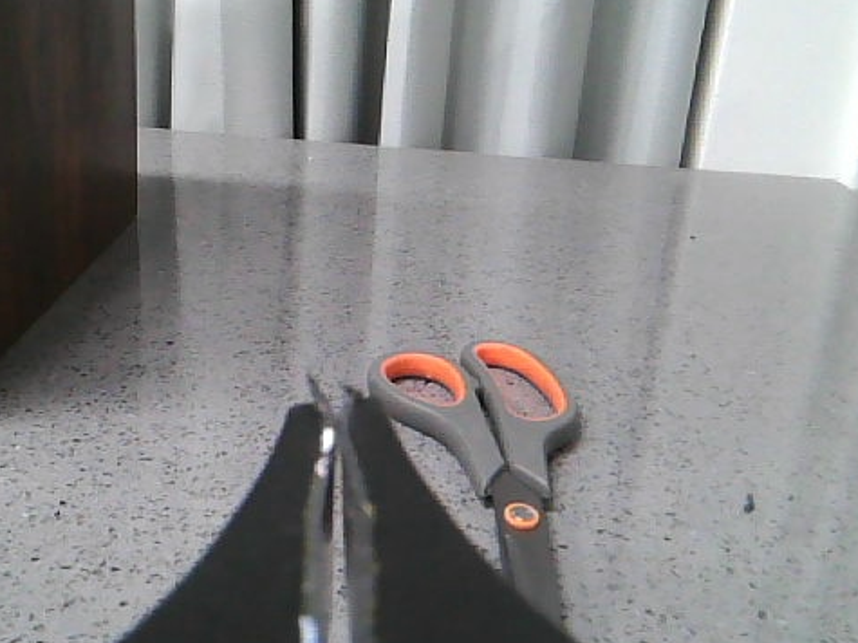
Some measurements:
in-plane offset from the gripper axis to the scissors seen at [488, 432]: 6 centimeters right / 11 centimeters down.
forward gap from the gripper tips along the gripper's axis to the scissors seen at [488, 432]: 17 centimeters.
